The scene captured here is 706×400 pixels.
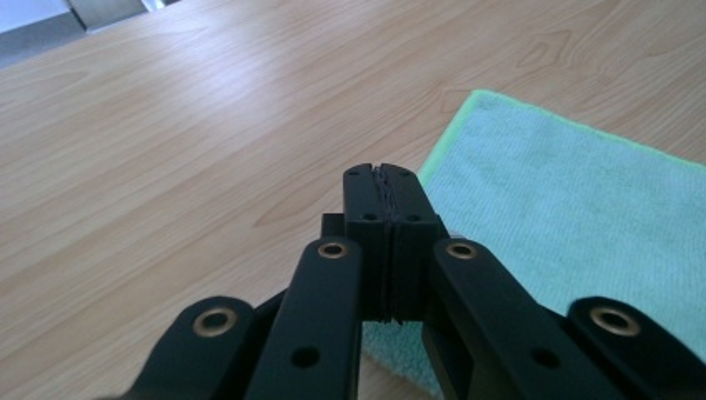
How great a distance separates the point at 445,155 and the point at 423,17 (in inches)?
5.30

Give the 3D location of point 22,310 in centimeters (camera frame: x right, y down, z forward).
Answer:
(-14.1, 4.8, 15.4)

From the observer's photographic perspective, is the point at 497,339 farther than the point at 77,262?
No

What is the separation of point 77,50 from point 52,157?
0.327 feet

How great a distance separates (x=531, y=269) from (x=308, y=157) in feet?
0.407

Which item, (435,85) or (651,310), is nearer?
(651,310)

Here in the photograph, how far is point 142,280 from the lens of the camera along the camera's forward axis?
0.161 meters

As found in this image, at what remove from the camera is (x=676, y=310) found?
0.153m

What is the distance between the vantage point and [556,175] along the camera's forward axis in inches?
7.52

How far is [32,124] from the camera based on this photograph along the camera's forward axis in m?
0.213

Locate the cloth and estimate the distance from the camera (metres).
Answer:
(566, 200), 0.183 metres

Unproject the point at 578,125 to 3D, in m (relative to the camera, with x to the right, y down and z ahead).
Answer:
(0.134, -0.043, 0.211)

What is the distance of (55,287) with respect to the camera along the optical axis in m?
0.160

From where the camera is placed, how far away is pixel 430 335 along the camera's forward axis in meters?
0.082

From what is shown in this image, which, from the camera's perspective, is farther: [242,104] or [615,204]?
[242,104]

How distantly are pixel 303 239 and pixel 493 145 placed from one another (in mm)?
118

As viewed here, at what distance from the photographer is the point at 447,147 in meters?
0.202

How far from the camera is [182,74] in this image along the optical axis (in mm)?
237
